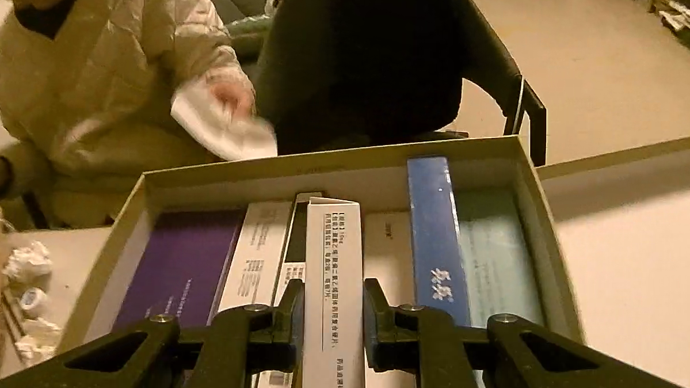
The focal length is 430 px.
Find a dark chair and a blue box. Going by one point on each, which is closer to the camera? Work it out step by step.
Dark chair: at (369, 37), depth ≈ 76.5 cm
Blue box: at (435, 238), depth ≈ 18.8 cm
Depths: 18.8 < 76.5
Answer: blue box
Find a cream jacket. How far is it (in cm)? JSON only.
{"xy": [99, 65], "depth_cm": 55.8}
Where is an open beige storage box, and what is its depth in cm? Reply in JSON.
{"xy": [548, 227], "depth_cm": 18.9}
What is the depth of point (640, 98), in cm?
153.2
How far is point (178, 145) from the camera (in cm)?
68.0
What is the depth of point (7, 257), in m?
0.369
